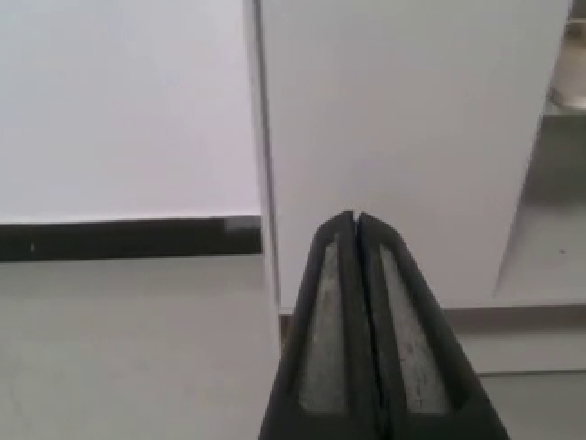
| depth reading for the surface at [538, 255] (mm) | 747 |
| the surface at [226, 435] to the surface at [538, 255] straight line (mm) | 459 |
| closer to viewer the surface at [419, 188] vs the surface at [226, 435] | surface at [419, 188] |
| depth reading for the surface at [383, 78] (mm) | 519 |
| the surface at [146, 247] z distance from camera (mm) | 957 |
